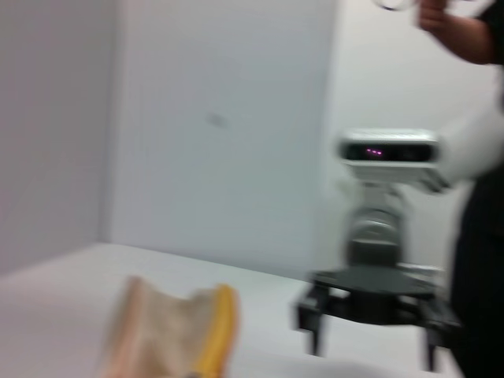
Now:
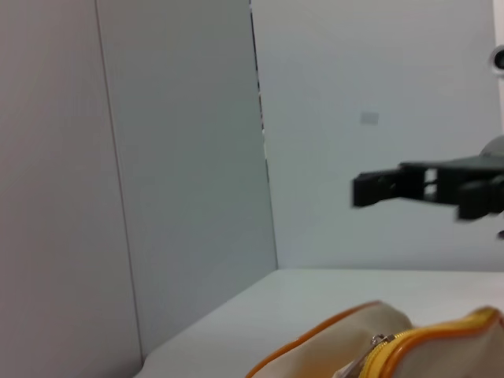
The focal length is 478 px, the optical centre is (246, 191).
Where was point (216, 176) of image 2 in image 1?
[52, 142]
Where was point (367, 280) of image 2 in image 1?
[182, 271]
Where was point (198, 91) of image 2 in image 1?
[51, 51]
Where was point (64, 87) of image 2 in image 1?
out of view
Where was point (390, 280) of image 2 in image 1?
[202, 274]
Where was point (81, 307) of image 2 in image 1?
out of view
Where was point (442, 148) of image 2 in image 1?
[272, 166]
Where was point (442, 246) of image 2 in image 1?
[253, 251]
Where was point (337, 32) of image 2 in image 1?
[206, 36]
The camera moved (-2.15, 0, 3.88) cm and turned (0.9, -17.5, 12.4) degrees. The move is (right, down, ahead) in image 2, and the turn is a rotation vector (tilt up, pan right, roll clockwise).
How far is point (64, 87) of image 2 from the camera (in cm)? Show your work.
In image 1: out of view, so can't triangulate
Depth ≈ 50.5 cm
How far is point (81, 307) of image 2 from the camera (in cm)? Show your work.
In image 1: out of view, so can't triangulate
Depth ≈ 50.4 cm
